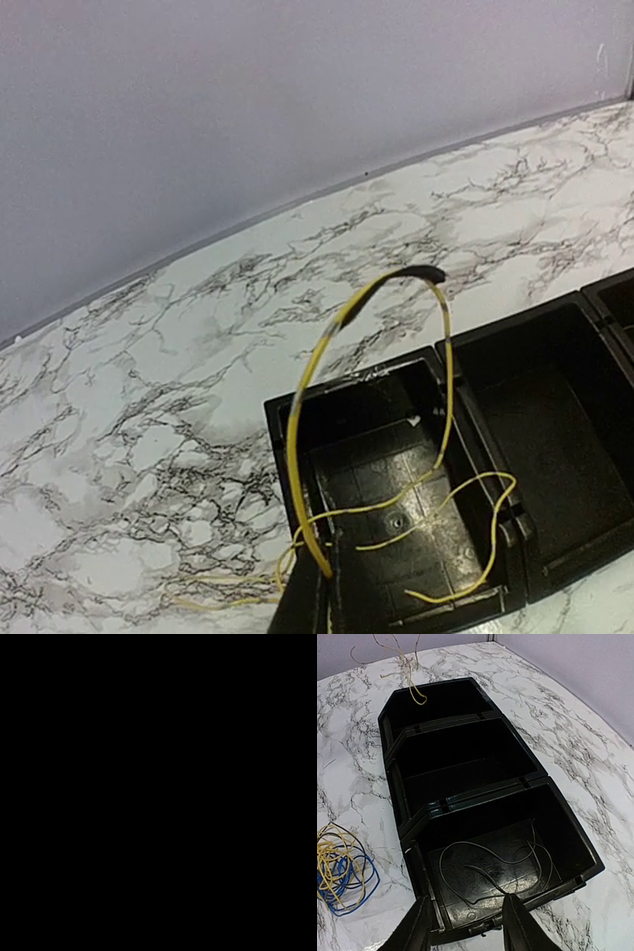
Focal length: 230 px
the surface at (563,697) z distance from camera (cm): 50.7
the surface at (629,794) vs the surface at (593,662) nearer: surface at (629,794)
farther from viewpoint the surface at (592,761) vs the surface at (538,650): surface at (538,650)
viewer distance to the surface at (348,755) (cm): 35.2
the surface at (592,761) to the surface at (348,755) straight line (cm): 44.1
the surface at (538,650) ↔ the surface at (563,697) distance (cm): 21.8
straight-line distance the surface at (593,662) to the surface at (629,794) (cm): 33.8
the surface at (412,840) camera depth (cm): 22.6
